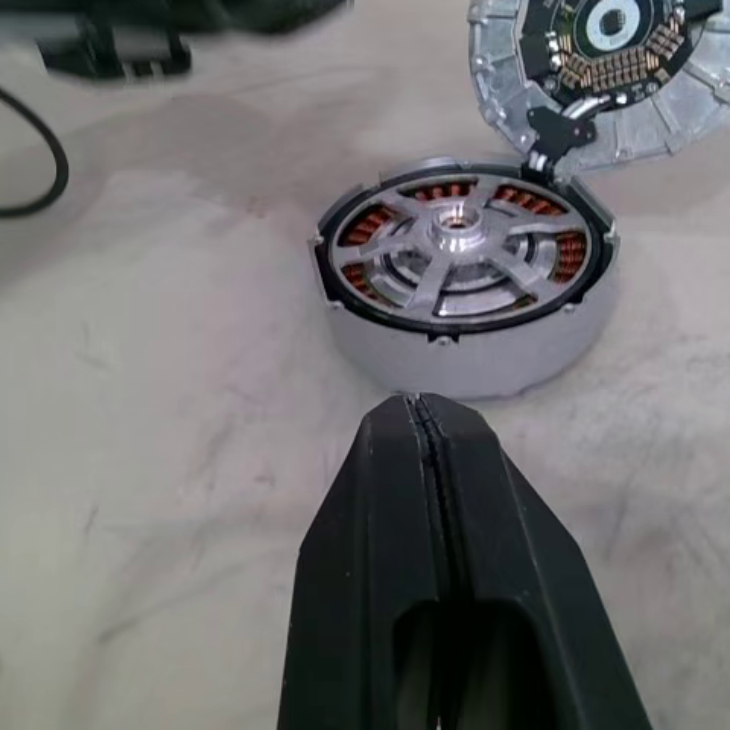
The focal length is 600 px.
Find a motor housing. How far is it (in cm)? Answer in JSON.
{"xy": [467, 327], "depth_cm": 16.3}
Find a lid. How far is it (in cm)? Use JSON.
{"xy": [625, 69], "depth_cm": 19.0}
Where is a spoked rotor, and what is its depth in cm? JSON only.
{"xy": [455, 250], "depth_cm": 18.4}
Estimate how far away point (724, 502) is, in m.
0.142
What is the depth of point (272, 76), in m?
0.332
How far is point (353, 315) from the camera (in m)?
0.172
